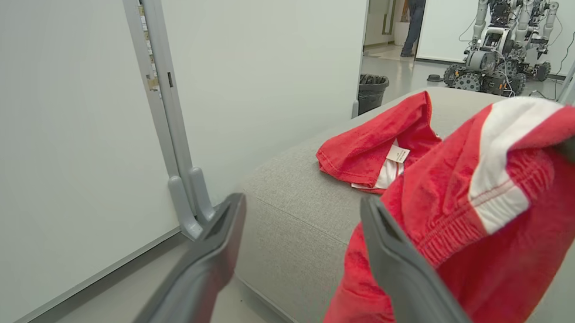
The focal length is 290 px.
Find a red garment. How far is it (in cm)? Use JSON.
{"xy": [352, 154], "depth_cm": 47.9}
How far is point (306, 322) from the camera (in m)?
0.508
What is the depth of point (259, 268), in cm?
55.0
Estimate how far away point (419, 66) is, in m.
3.561
